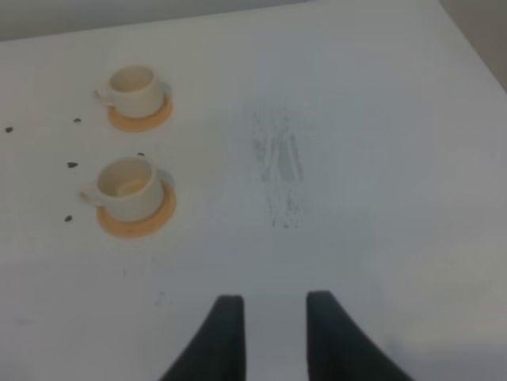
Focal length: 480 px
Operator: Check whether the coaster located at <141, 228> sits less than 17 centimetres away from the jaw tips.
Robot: no
